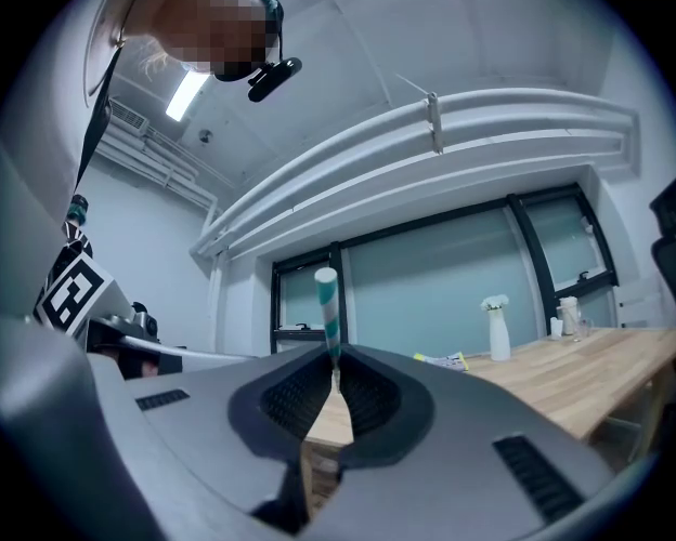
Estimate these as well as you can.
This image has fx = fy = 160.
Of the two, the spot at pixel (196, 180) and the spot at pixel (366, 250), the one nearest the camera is the spot at pixel (366, 250).
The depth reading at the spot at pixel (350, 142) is 0.80 m.
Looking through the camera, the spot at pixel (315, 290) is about 1.67 m away.
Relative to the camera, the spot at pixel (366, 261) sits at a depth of 1.48 m.
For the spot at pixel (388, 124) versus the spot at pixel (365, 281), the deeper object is the spot at pixel (365, 281).
